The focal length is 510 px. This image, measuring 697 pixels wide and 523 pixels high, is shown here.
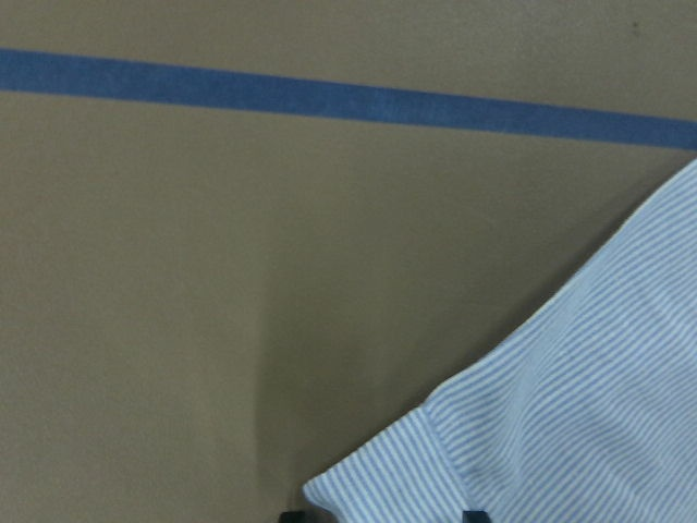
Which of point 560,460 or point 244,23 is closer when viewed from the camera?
point 244,23

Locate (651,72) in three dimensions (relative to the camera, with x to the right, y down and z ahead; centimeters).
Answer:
(10.4, -6.6, 17.2)

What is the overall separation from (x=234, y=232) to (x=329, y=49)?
0.059m

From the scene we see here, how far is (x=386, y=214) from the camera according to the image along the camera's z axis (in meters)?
0.154

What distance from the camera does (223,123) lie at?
0.140m

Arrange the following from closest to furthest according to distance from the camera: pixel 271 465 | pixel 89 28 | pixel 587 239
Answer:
pixel 89 28 < pixel 271 465 < pixel 587 239

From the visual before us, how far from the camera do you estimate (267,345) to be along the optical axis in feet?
0.486

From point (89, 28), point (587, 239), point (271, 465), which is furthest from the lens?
point (587, 239)

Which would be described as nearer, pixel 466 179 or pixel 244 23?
pixel 244 23

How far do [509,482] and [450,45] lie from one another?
0.138m

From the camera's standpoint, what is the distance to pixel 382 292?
0.156 meters

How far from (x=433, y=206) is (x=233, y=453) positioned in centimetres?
9.5

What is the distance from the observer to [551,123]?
16.5 cm

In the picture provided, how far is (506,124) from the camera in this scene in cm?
16.1

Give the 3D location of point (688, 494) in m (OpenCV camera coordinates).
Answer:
(0.127, 0.086, 0.187)

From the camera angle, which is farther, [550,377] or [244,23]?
[550,377]

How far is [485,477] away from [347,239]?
86 millimetres

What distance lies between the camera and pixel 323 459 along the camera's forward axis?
0.156m

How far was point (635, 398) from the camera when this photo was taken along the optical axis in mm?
178

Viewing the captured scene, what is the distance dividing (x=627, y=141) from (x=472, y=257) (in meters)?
0.070

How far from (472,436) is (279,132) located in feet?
0.354

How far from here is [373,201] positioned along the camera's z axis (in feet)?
0.500

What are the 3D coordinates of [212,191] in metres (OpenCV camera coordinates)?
(-0.038, -0.020, 0.141)
